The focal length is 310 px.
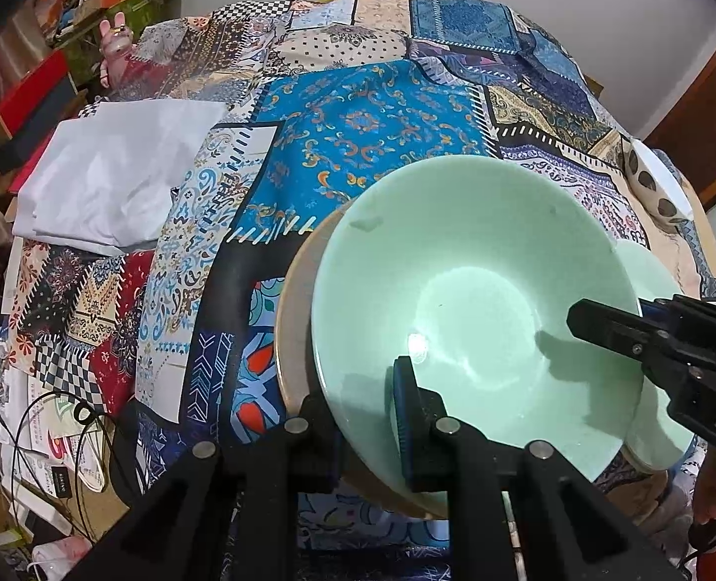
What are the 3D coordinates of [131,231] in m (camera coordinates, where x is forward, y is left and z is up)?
(0.349, 0.331, 0.085)

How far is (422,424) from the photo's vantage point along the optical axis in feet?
0.258

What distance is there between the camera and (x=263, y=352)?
0.521 feet

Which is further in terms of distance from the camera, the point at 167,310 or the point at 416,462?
the point at 167,310

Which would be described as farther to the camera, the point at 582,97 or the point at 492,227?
the point at 582,97

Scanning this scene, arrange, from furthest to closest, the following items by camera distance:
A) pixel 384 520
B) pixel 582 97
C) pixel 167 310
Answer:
pixel 582 97, pixel 167 310, pixel 384 520

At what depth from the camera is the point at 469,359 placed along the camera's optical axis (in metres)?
0.137

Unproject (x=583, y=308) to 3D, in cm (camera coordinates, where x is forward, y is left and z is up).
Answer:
(11.0, -10.0, -0.8)

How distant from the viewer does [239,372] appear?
155 millimetres

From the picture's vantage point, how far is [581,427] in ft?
0.344

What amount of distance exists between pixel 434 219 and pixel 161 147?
446 millimetres

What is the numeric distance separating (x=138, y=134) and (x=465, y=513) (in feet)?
1.884

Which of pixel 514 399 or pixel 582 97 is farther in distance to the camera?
pixel 582 97

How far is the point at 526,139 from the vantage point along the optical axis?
25.2 cm

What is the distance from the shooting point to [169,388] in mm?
158

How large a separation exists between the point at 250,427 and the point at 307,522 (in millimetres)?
70

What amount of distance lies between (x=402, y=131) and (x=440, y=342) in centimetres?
18.9

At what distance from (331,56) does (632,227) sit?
487mm

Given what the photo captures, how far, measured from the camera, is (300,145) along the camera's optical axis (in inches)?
8.13

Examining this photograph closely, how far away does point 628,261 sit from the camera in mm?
180

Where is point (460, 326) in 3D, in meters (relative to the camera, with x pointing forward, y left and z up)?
(0.142, -0.049, -0.017)

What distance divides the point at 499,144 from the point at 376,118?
0.127 meters

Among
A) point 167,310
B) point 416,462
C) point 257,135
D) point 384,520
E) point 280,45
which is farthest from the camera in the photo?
point 280,45
